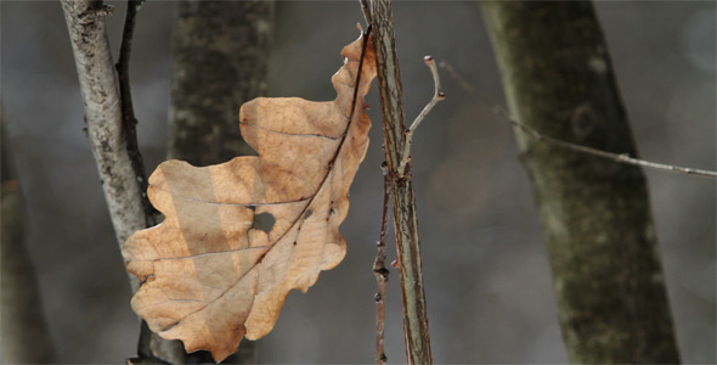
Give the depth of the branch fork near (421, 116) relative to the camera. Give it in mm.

Estimated at 259 mm.

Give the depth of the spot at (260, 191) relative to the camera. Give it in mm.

Estimated at 293 mm.

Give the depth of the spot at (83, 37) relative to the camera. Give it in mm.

Estimated at 288 mm.

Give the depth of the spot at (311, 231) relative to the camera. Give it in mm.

Estimated at 296 mm.

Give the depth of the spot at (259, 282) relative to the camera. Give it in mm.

Estimated at 291 mm.

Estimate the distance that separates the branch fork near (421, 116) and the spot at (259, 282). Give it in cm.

My estimate is 8.1 cm.

